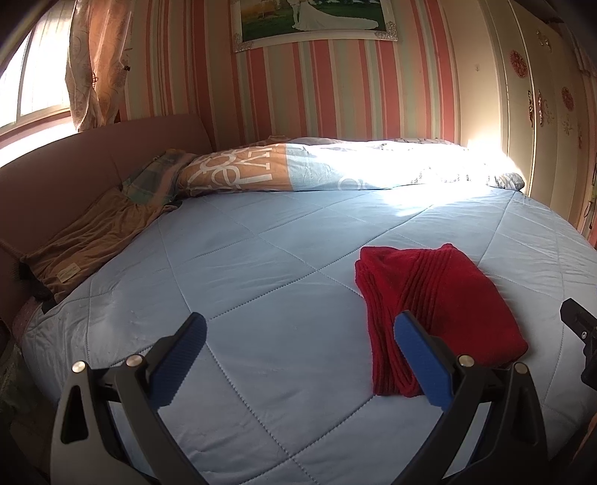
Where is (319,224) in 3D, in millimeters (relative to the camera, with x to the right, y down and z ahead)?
(57, -57, 639)

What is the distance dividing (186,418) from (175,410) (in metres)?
0.020

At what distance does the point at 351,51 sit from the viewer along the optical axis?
1.288m

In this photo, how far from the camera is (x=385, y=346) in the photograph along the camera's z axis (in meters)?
0.242

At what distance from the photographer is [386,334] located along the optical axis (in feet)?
0.835

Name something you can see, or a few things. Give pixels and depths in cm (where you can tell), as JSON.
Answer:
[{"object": "brown cloth", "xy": [93, 238]}, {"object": "garment", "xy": [437, 302], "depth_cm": 25.2}, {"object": "pink headboard", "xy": [75, 164]}, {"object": "checked cloth", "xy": [157, 179], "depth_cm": 103.3}]

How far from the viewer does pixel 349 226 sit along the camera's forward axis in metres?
0.608

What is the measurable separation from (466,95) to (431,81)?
31.7 centimetres

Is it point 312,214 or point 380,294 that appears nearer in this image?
point 380,294

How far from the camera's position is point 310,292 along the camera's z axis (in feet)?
1.280

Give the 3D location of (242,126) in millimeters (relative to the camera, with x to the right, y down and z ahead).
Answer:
(-478, -999, 1721)

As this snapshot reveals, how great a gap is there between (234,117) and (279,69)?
0.558 m

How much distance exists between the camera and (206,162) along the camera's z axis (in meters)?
1.005

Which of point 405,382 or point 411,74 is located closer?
point 405,382

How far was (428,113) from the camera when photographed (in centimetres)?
144.3

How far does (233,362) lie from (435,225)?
606mm

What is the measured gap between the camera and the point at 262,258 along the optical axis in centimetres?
50.2

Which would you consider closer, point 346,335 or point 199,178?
point 346,335
